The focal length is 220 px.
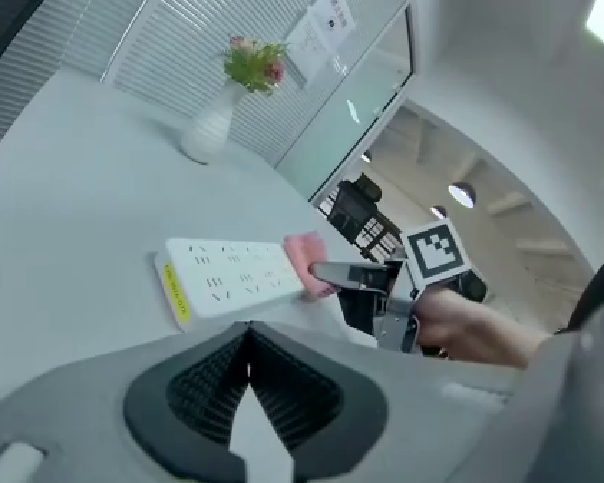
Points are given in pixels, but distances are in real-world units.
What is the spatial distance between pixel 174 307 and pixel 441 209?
5474 millimetres

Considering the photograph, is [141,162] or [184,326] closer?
[184,326]

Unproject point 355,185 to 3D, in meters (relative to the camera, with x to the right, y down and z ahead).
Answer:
(0.525, -0.533, 2.083)

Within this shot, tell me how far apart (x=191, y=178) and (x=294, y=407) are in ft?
1.292

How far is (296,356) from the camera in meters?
0.079

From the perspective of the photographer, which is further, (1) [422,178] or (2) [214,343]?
(1) [422,178]

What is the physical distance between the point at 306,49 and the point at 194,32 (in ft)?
1.938

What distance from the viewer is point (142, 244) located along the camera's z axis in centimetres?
17.6

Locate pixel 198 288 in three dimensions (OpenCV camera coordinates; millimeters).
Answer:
(-81, 40, 160)

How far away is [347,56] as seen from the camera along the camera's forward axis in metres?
1.076

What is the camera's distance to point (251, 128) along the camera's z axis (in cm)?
100.4

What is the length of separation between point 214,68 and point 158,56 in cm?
23.1

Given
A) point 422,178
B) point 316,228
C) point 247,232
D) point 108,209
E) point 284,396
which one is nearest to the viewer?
point 284,396

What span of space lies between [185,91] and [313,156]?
124.0 cm

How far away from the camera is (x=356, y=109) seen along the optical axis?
1.713 m

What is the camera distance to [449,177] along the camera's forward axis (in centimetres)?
410.0

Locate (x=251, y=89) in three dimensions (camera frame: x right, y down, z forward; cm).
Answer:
(-10.6, -36.0, 42.9)

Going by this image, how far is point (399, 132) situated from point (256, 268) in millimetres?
4987

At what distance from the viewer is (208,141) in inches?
16.40

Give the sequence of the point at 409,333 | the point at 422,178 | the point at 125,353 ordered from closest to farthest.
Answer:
the point at 125,353 → the point at 409,333 → the point at 422,178

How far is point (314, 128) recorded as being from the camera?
1.365 meters

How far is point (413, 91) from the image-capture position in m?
2.007

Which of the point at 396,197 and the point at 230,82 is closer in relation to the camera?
the point at 230,82
